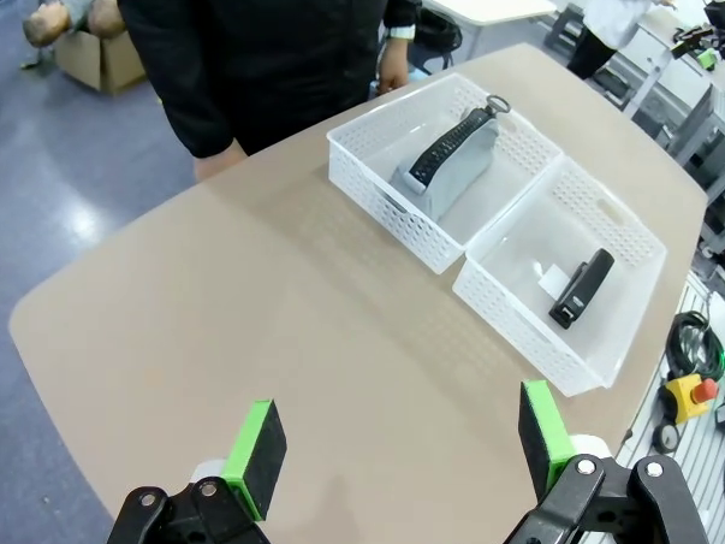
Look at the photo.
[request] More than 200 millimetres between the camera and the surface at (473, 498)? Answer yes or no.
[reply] yes
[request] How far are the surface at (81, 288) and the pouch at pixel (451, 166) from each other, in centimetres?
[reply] Close to 47.0 centimetres.
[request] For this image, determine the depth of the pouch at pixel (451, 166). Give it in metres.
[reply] It's about 0.542 metres away.
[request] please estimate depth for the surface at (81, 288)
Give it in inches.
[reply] I'd estimate 16.3 inches.
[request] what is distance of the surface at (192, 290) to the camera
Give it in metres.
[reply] 0.444 metres from the camera.
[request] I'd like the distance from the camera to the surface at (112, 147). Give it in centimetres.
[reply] Estimated at 168.5 centimetres.
